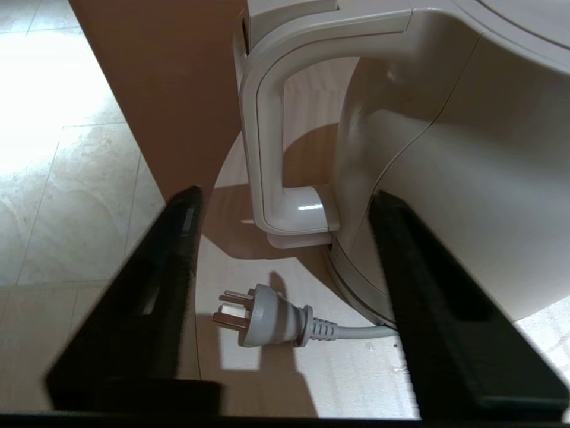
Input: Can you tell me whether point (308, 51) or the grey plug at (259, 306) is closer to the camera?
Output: point (308, 51)
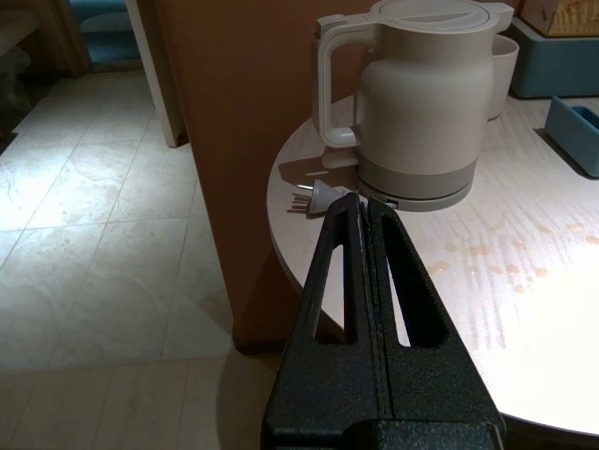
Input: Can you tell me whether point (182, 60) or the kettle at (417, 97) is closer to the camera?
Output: kettle at (417, 97)
